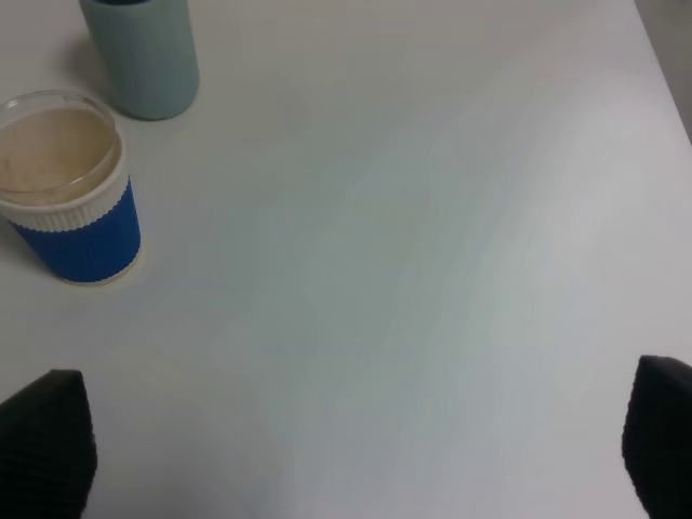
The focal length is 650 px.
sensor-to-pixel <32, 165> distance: 13.4 inches
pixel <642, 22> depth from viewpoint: 23.8 inches
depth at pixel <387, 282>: 15.7 inches
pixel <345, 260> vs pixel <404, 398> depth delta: 2.2 inches
